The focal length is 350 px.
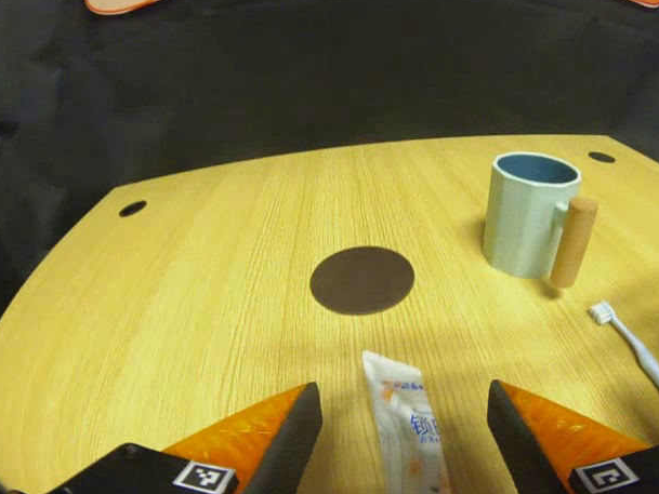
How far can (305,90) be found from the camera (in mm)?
488

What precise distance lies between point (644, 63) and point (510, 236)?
0.579m

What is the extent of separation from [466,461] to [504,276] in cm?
18.0

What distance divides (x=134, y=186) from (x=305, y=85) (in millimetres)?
388

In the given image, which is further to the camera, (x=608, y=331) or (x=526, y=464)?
(x=608, y=331)

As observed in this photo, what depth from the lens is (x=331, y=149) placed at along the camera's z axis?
0.565 meters

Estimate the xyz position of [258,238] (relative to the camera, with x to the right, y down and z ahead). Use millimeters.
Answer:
(-80, -11, 378)

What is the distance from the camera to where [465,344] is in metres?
0.221

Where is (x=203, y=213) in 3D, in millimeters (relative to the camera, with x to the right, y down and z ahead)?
(-172, -50, 448)

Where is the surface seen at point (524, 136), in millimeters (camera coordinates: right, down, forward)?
(341, -231, 521)

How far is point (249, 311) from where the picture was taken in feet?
0.936

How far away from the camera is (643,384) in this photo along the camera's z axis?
14.5cm

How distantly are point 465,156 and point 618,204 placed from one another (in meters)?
0.242

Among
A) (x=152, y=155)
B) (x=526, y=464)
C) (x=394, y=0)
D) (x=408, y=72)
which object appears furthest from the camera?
(x=152, y=155)

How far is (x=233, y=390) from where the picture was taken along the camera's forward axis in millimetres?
222

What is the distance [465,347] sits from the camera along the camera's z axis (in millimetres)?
219

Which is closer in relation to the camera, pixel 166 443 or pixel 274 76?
pixel 166 443

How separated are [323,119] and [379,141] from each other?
0.104 meters

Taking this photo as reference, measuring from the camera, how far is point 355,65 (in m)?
0.457

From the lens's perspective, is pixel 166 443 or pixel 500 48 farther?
pixel 500 48

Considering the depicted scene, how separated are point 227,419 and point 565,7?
69.4 cm

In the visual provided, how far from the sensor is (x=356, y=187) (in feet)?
1.447

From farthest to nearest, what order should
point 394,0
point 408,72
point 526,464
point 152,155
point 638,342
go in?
1. point 152,155
2. point 408,72
3. point 394,0
4. point 638,342
5. point 526,464
